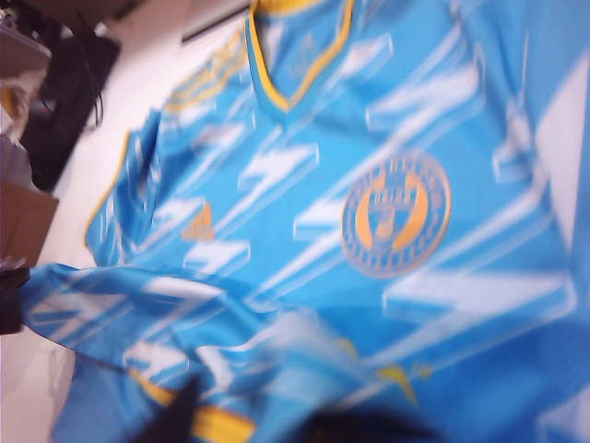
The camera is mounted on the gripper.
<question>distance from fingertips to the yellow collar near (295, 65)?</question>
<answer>roughly 31.3 centimeters</answer>
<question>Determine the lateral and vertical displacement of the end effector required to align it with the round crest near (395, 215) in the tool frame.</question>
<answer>6.1 centimeters to the right and 4.2 centimeters down</answer>
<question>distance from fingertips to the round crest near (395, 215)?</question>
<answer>roughly 16.4 centimeters</answer>
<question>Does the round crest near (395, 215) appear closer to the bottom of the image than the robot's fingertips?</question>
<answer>no</answer>
